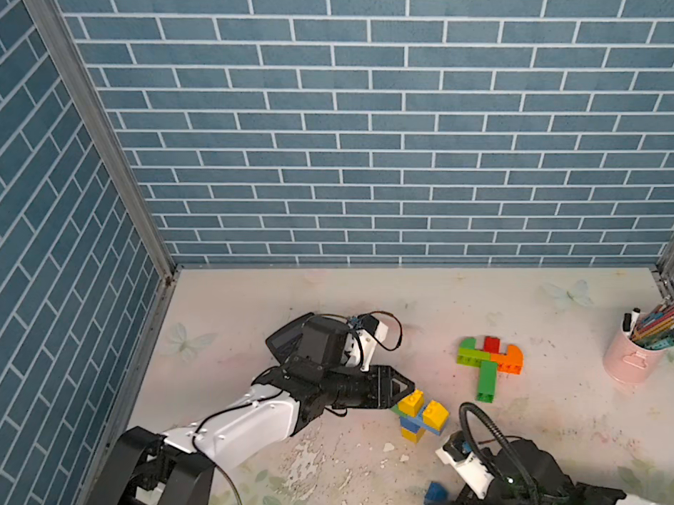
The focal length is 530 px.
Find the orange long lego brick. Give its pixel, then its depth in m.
(512, 362), 1.043 m
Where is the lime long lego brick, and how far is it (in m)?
(470, 357), 1.059 m
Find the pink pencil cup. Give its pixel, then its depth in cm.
(630, 362), 98.3 cm
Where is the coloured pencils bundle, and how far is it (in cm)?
(655, 329), 97.0 cm
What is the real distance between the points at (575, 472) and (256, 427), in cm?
60.0
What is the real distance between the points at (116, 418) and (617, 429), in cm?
96.7
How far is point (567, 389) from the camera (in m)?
1.015
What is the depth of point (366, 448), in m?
0.946
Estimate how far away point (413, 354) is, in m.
1.081
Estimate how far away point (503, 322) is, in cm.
114.4
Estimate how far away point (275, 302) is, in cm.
117.2
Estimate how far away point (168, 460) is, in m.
0.493
